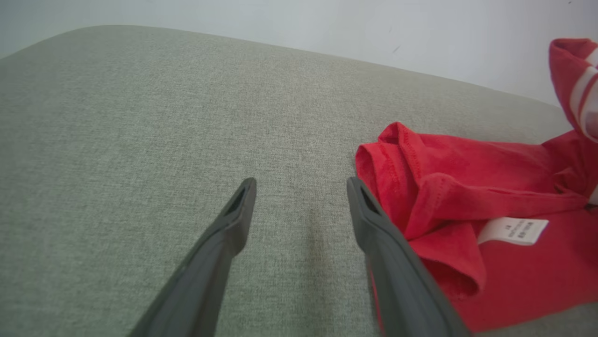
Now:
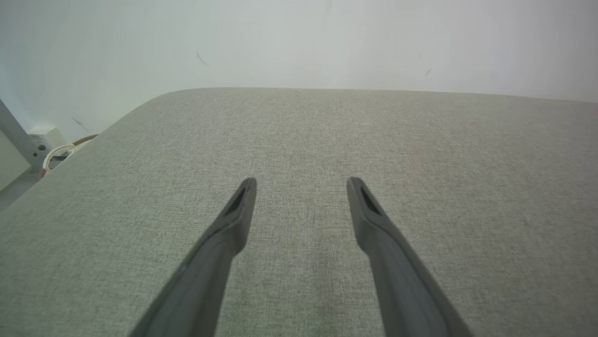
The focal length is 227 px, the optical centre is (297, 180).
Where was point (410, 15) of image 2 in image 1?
out of view
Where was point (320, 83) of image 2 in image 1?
[283, 44]
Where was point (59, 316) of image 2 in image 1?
out of view
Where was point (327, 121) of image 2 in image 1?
[283, 78]
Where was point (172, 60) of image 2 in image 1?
out of view
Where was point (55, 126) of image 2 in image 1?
out of view
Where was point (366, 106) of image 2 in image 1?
[328, 69]
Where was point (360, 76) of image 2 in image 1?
[327, 43]
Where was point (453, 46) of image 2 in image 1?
[422, 27]
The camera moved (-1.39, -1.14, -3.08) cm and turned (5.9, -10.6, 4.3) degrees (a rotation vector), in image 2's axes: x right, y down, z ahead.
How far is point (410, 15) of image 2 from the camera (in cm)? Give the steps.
Match in image 1: out of view, so can't triangulate
Depth by eye ≈ 48.7 cm
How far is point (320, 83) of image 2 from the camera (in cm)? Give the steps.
Match in image 1: (283, 44)
Lens distortion: small
Corrected for the turn = (283, 44) rotated by (-5.9, 10.6, -4.3) degrees = (316, 74)
Parallax in y = 74 − 83 = -9 px, too small to triangulate
Depth by eye ≈ 58.2 cm
